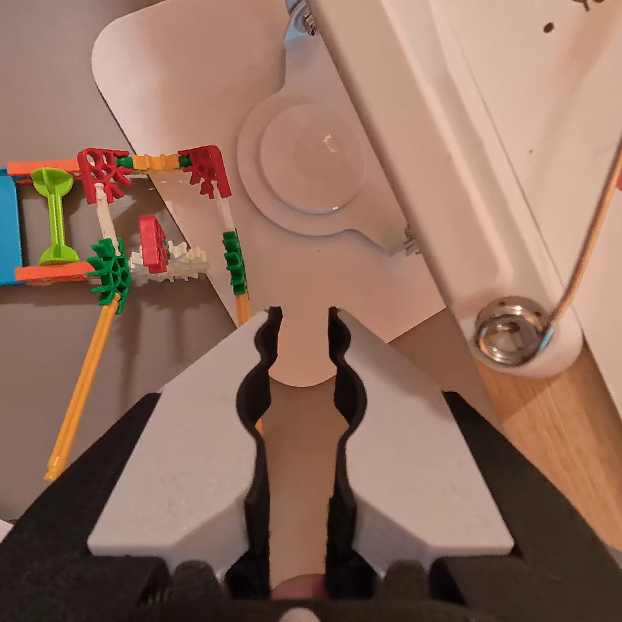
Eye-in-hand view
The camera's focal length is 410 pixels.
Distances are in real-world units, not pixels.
measured distance the point at 49,568 to the point at 66,284 - 19.2 cm.
the point at 258,27 distance from viewpoint - 25.5 cm.
measured depth of the point at 2,388 - 20.3 cm.
